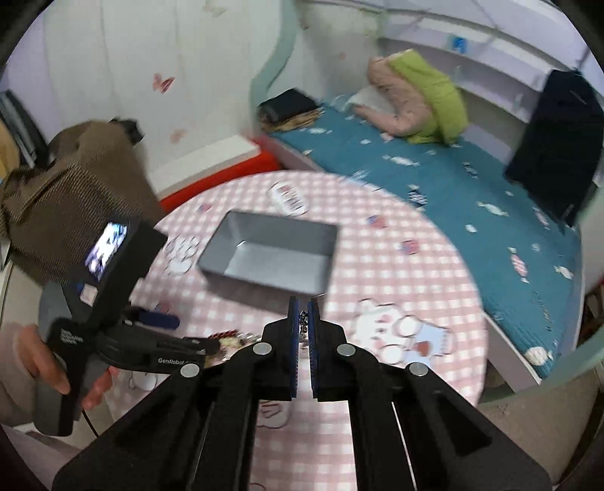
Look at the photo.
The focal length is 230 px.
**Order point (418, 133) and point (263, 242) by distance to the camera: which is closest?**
Point (263, 242).

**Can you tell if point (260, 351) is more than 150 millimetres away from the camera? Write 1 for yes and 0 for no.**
0

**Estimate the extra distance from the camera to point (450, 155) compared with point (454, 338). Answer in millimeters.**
831 millimetres.

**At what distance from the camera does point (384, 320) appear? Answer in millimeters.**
252 millimetres.

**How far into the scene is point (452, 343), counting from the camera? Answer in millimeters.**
221 millimetres.

